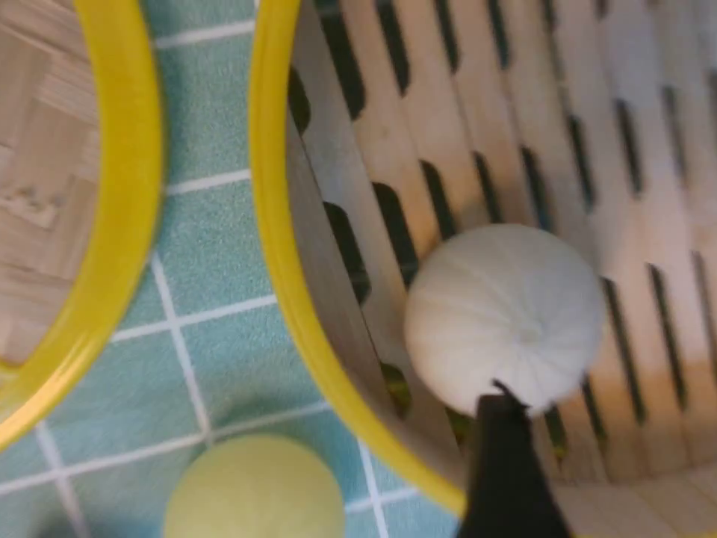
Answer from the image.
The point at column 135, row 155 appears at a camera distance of 18 cm.
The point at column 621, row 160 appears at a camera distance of 18 cm.
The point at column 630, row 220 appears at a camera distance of 19 cm.
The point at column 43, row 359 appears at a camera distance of 19 cm.
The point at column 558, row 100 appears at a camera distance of 18 cm.
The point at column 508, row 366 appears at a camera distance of 16 cm.
